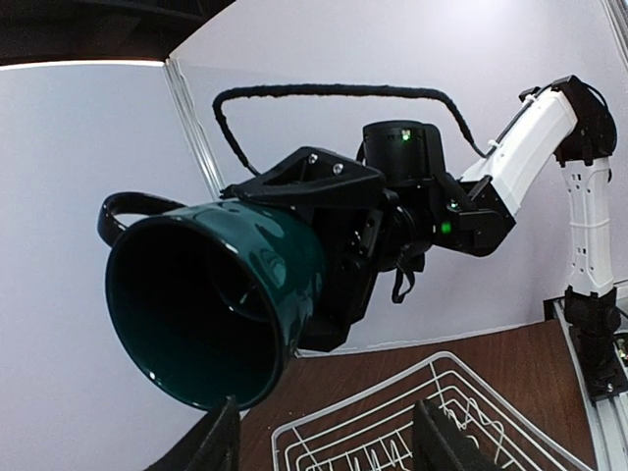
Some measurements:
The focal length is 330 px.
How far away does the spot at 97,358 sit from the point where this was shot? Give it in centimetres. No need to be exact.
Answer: 50 centimetres
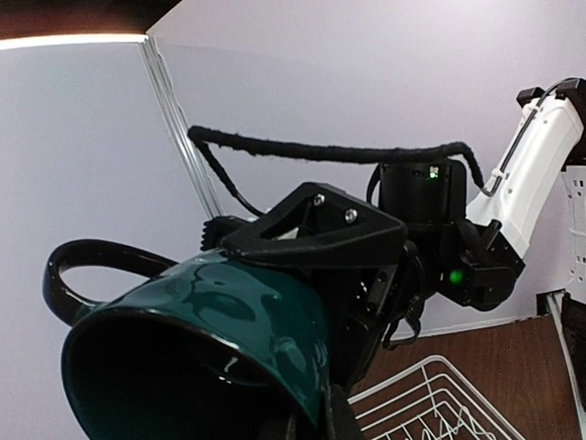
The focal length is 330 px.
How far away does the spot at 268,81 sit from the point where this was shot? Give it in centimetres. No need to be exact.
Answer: 69 centimetres
